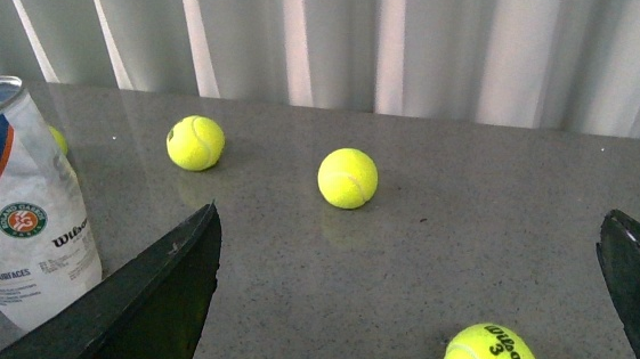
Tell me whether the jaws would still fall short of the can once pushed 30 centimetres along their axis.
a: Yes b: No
b
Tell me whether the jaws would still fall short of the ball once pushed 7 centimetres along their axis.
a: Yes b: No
a
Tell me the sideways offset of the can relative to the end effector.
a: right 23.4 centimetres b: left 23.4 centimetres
b
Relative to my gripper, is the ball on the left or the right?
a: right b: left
a
